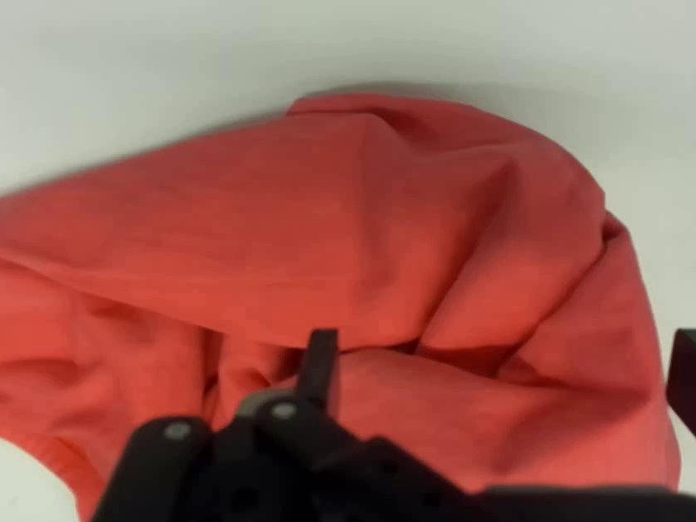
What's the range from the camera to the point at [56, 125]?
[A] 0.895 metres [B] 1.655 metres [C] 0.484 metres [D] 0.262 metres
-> D
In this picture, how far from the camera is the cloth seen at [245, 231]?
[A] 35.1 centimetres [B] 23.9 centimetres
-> B
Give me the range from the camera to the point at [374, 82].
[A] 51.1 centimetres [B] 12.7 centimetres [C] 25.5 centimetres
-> C
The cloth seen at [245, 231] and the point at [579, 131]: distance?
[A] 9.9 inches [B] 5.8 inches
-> B
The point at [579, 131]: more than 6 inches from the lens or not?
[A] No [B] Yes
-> B
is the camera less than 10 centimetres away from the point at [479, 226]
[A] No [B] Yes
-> A
